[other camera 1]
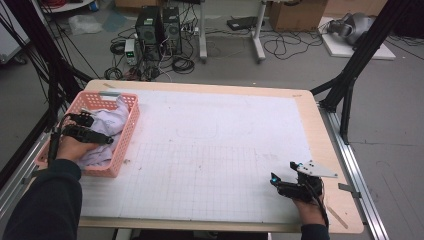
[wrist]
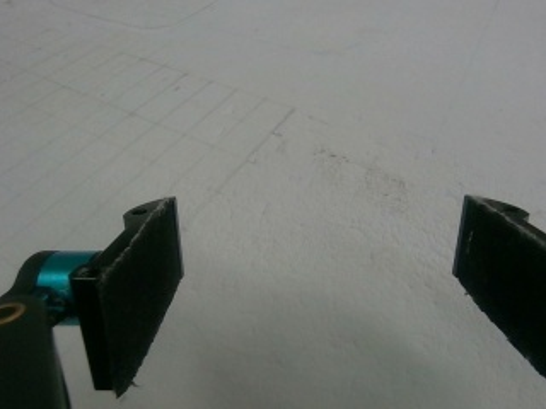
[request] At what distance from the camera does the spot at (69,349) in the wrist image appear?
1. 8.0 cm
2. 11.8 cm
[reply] 2.
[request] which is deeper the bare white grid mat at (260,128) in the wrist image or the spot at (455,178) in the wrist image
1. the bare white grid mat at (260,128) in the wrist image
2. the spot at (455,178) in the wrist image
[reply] 1.
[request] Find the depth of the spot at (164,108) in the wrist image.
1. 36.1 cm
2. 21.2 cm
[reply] 2.
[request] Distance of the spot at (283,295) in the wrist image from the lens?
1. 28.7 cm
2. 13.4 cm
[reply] 2.
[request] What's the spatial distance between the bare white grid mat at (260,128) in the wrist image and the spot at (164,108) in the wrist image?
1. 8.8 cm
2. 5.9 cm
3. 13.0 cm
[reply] 2.
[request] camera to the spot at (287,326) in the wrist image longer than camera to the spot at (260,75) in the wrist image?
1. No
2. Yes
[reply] 1.
